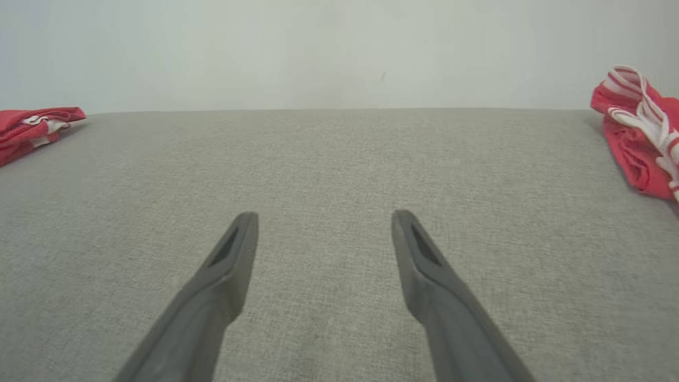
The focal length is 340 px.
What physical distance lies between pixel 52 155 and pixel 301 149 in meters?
0.32

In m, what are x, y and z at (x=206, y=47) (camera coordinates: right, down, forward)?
(-0.243, -0.263, 0.624)

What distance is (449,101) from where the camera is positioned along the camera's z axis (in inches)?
22.17

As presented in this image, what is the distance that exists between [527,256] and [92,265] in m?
0.28

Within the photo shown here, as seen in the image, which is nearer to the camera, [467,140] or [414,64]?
[467,140]

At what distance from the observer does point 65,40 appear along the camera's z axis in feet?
2.27

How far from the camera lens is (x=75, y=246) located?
0.24m

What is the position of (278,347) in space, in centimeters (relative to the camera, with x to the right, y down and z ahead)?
(-3.1, 8.0, 16.5)

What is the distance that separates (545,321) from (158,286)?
0.22 metres

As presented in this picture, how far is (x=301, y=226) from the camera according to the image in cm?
23.2

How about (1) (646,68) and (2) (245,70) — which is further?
(2) (245,70)

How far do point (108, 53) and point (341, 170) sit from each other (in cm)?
66.9

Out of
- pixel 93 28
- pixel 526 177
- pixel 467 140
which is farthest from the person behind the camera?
pixel 93 28

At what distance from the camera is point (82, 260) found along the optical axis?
23.2 cm

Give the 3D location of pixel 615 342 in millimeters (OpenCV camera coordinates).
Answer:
(129, 71, 149)

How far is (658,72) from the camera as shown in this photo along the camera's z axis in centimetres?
46.7

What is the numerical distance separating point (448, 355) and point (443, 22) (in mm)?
543

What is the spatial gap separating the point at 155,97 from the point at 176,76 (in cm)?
7.7

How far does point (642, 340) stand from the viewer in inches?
5.84

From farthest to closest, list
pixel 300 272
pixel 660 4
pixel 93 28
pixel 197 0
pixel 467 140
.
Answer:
1. pixel 93 28
2. pixel 197 0
3. pixel 660 4
4. pixel 467 140
5. pixel 300 272

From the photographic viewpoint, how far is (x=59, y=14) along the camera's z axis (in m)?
0.67

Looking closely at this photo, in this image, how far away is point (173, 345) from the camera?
64 mm

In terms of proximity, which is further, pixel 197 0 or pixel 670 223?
pixel 197 0
